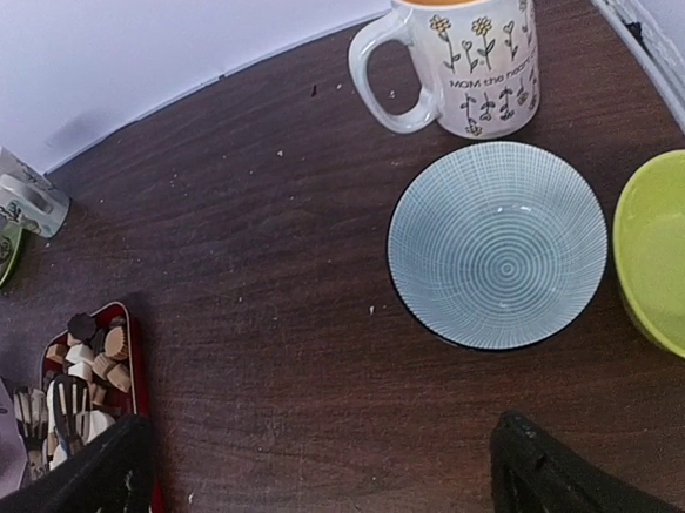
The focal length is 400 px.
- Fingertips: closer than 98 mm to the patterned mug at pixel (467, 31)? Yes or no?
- No
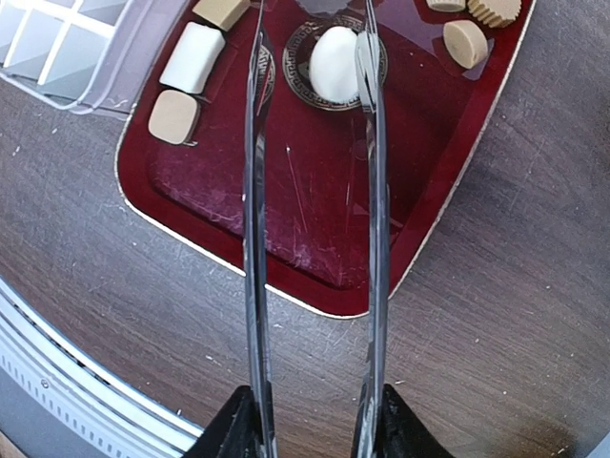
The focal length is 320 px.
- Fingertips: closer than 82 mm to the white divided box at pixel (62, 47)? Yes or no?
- No
